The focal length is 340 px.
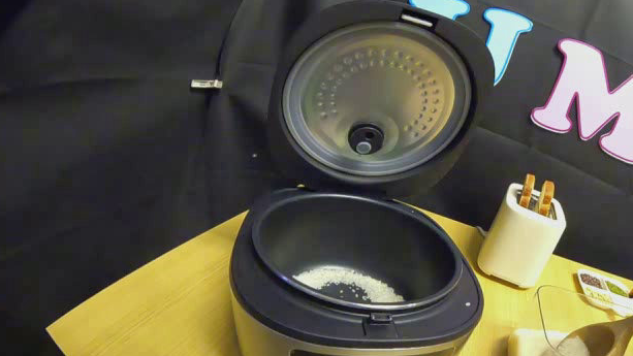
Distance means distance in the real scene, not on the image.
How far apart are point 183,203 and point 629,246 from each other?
1.341m

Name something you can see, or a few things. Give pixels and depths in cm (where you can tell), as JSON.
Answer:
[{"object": "brown wooden spoon", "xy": [601, 342]}, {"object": "white toaster", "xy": [520, 240], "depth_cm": 47.6}, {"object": "black-and-silver rice cooker", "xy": [353, 303], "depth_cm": 21.6}, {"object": "black cloth wall", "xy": [116, 118]}]

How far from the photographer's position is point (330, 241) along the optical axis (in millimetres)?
400

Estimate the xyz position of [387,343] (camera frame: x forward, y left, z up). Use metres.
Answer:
(0.192, -0.041, -0.125)

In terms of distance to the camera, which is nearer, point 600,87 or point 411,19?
point 411,19

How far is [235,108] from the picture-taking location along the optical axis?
93.2 centimetres

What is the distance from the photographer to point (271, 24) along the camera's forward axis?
88.8 centimetres

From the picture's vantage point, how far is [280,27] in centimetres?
88.9

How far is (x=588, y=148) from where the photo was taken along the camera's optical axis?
2.074 ft

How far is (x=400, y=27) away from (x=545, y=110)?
61.9cm

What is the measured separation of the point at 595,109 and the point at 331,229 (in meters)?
0.757

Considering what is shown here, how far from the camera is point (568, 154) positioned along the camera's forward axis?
2.164 feet

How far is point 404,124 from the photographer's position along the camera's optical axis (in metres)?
0.369

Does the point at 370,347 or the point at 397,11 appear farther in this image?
the point at 397,11

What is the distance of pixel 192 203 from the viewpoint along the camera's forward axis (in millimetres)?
983

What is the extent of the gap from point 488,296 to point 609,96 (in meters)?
0.680

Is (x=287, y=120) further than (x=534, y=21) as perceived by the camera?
No

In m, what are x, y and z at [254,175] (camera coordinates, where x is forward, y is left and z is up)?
(0.965, 0.184, 0.011)
